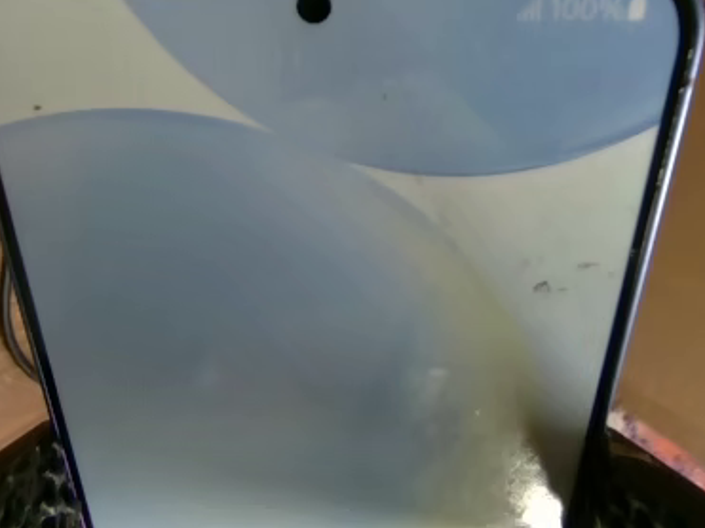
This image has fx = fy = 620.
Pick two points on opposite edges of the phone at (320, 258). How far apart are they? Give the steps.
Real size ≈ 7.5 cm
Endpoints: (10, 258), (648, 258)
Size in pixels = 648 - 10 = 638 px
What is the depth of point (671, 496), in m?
0.070
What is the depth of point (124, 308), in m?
0.077
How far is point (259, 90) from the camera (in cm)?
6.4
